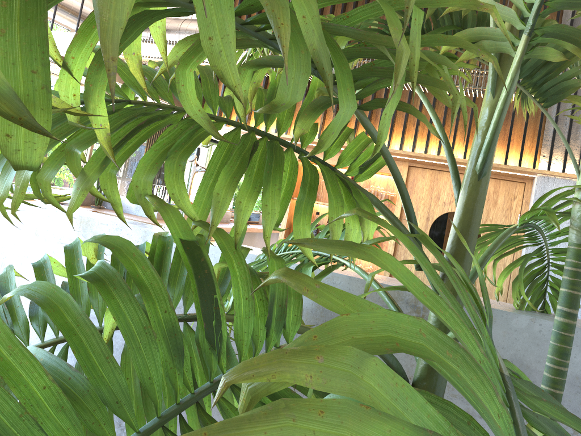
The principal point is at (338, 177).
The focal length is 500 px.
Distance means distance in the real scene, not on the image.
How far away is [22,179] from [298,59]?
0.70m

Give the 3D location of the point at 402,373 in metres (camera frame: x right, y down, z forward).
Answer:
(0.16, 0.50, 1.29)

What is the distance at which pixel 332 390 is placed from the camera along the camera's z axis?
1.01 feet

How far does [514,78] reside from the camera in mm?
1144

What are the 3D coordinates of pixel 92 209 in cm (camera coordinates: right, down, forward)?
(-252, 33, 515)

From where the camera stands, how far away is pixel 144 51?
3.59m

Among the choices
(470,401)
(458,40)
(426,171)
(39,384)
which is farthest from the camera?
(426,171)

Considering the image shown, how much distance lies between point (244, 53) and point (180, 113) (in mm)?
2368

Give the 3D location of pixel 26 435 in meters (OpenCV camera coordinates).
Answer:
(-0.37, 0.31, 0.60)

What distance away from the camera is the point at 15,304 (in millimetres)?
1181

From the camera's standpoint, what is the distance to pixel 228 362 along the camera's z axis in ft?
3.54

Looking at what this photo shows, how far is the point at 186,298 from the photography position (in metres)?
1.19

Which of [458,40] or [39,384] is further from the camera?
[458,40]

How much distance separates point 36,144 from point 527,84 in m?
1.53

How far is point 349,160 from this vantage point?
1.25 meters

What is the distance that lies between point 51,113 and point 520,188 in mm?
4223

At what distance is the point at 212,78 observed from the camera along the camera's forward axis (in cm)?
123

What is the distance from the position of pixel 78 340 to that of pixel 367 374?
1.77 feet

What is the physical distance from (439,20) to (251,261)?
1.60 meters

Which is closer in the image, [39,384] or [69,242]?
[39,384]

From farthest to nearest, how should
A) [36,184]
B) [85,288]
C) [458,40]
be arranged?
1. [85,288]
2. [36,184]
3. [458,40]

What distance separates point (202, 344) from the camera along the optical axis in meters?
0.79

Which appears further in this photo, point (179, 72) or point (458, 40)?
point (179, 72)
